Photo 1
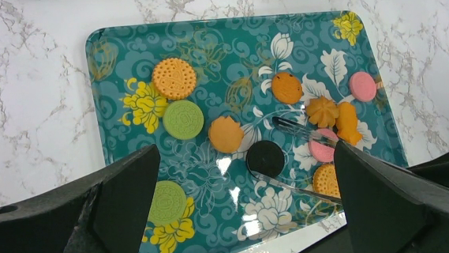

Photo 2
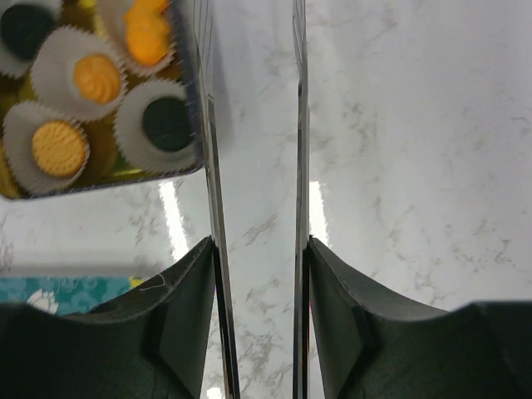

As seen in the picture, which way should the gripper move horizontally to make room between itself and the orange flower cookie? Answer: Right
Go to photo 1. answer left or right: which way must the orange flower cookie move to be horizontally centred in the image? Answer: Left
